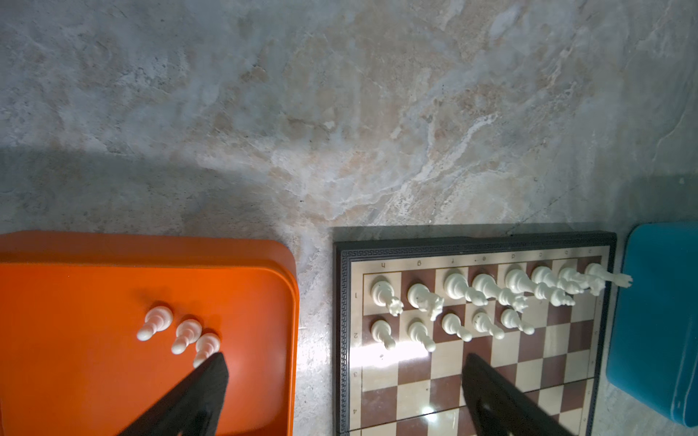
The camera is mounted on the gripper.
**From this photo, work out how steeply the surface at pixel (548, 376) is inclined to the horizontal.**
Roughly 1°

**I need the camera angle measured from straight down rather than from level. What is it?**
Roughly 15°

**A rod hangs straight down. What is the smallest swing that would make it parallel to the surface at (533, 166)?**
Roughly 90°

